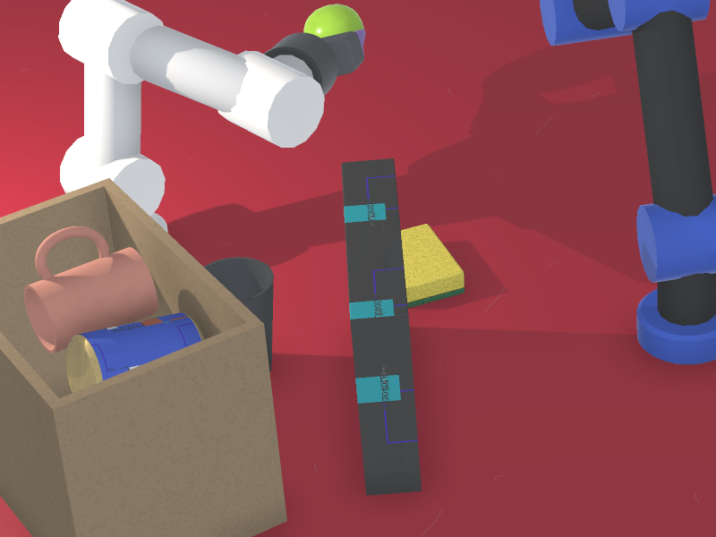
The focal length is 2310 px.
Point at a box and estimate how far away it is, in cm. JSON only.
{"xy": [380, 328], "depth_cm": 201.5}
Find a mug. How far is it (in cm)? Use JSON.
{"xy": [88, 292], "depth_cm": 205.3}
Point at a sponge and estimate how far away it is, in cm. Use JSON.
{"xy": [429, 268], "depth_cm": 237.2}
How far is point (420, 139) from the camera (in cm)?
264.1
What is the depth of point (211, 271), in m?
2.27
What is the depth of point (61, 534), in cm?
201.4
